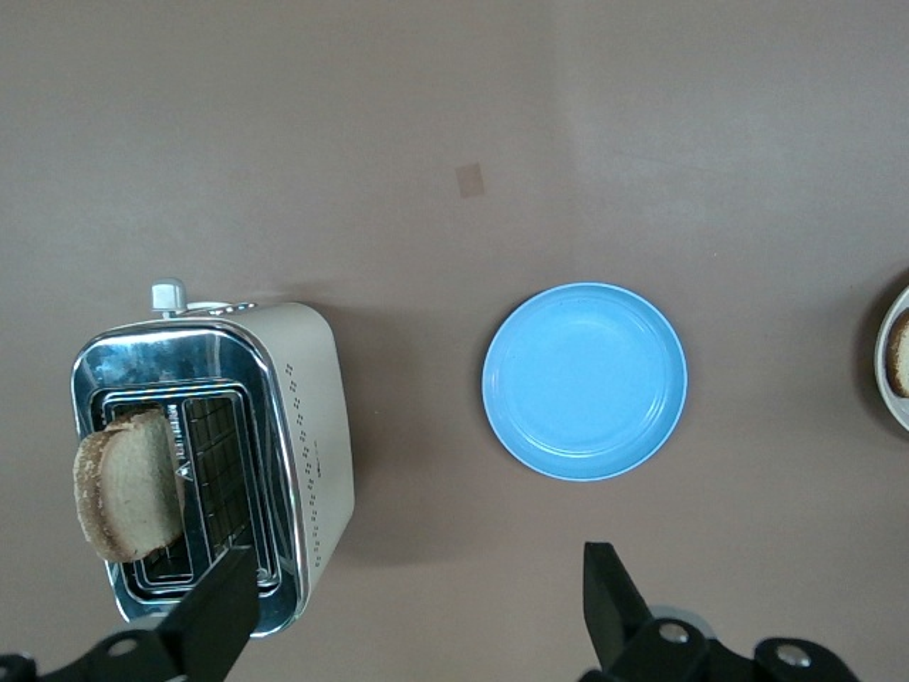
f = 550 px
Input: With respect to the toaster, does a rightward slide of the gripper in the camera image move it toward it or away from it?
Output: away from it
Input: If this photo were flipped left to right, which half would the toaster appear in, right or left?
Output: right
